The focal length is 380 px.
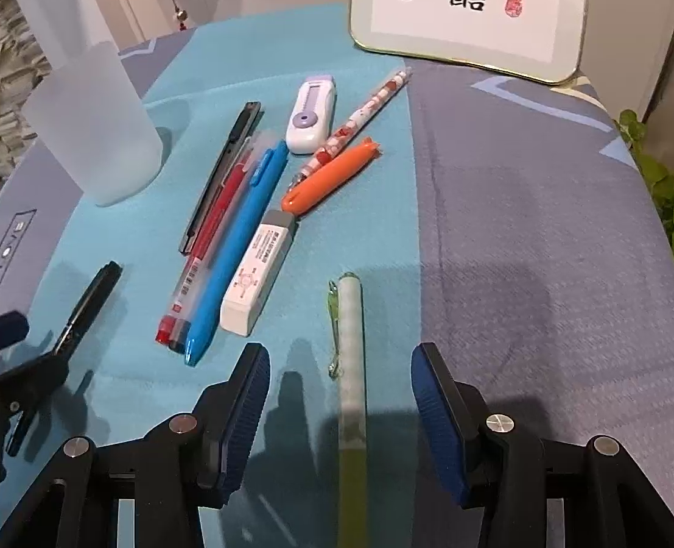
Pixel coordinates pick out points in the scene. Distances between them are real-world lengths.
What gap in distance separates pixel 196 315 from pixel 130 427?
0.065 metres

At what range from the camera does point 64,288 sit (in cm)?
20.0

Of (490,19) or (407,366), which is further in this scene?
(490,19)

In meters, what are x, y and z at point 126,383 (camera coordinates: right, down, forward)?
(-0.105, 0.056, 0.161)

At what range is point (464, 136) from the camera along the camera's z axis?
0.693 feet

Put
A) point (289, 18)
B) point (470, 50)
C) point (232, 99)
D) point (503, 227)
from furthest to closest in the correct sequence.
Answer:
point (289, 18) > point (232, 99) > point (470, 50) > point (503, 227)

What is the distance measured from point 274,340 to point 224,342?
0.080ft

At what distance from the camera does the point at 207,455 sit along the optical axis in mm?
68

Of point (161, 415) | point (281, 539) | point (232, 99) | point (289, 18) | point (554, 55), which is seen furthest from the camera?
point (289, 18)

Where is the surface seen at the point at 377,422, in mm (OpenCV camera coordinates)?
(16, 58, 139)

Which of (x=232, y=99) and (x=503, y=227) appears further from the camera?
(x=232, y=99)

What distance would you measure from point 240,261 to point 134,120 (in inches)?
5.03

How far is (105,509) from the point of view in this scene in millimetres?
55

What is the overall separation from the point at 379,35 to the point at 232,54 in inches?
5.95

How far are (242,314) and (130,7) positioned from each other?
2.495 ft

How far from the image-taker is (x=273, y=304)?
0.173 metres

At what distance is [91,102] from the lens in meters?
0.170

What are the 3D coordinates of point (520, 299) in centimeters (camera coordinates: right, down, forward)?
(8.3, 1.2, 15.5)

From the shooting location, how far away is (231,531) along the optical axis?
4.77 inches

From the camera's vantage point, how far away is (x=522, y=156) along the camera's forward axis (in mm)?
197

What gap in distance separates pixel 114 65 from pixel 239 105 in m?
0.108

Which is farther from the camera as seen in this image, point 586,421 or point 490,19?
point 490,19

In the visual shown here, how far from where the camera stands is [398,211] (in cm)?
19.0
